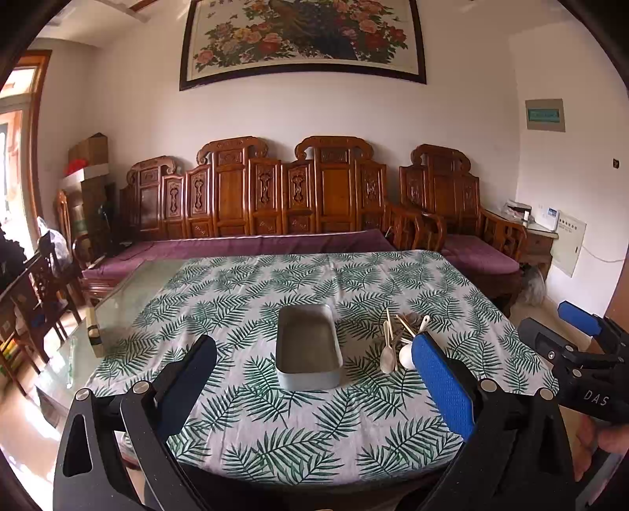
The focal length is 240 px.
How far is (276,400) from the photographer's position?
386 millimetres

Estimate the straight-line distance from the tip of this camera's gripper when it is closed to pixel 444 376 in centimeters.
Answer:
7.4

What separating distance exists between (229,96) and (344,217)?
47.55 inches

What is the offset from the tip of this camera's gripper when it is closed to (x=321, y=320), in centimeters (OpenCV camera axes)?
(1.9, 9.4, 45.1)

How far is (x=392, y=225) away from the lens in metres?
1.398

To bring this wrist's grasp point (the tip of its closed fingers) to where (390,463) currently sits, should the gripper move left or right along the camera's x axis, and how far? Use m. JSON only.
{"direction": "right", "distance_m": 0.117}

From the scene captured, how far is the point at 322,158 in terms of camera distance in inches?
58.44

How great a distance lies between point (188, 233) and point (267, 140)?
0.866 meters

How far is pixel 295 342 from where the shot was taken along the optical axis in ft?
1.737

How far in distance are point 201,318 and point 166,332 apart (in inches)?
4.24

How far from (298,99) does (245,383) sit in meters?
1.649

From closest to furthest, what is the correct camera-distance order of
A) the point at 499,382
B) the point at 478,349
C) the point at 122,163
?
the point at 499,382 → the point at 478,349 → the point at 122,163

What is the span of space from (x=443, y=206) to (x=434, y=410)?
1570 mm

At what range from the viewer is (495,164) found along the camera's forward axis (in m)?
1.475

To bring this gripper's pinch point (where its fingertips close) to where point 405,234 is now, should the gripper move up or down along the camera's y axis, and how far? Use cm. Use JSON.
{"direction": "up", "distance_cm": 20.8}

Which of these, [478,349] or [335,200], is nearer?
[478,349]

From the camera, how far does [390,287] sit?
736mm

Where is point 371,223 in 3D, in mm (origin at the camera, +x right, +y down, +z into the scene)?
(387, -298, 1588)

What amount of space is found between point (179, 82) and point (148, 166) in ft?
2.335

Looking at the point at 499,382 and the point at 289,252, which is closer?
the point at 499,382

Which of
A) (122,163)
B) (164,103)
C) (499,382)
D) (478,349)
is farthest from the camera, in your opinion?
(122,163)

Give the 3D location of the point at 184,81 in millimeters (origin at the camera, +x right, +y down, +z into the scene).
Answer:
(-965, -1388, 1201)

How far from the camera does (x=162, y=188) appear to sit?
1.500 meters

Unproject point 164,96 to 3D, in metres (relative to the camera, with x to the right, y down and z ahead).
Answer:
(-1.154, -1.320, 1.249)

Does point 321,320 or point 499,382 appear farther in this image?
point 321,320

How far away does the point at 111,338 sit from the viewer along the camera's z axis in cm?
48.1

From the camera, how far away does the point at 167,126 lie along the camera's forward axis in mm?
1359
